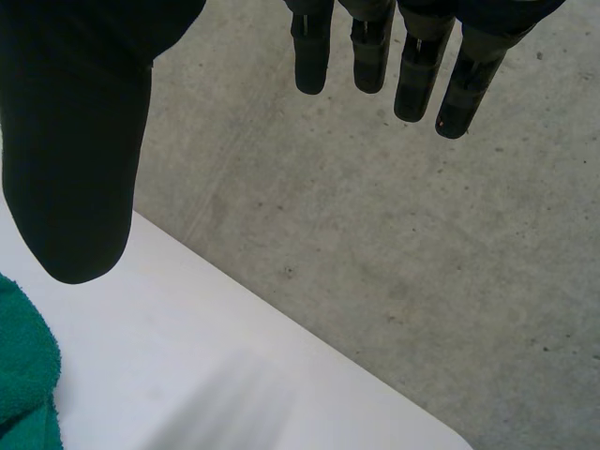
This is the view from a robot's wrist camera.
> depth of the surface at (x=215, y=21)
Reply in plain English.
The depth is 679 millimetres.
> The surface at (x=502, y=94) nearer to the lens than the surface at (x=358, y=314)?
Yep
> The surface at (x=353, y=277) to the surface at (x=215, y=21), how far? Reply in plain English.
Just about 536 millimetres.
